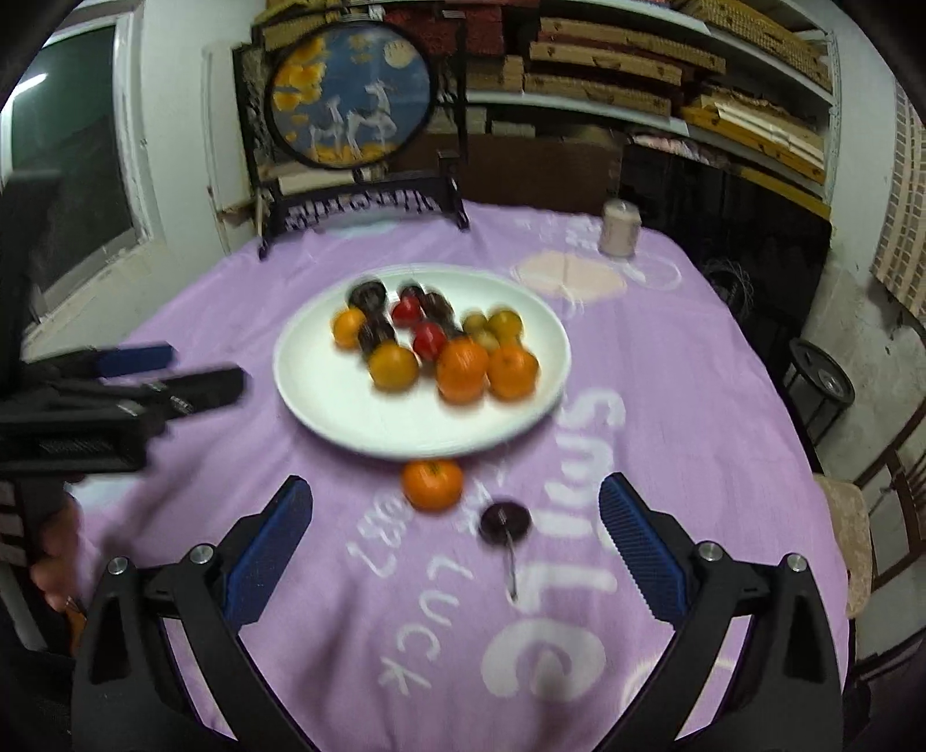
Operator: Check whether the width of the fruit at pixel 463,362 is under 2 inches. Answer yes or no.
Robot: Yes
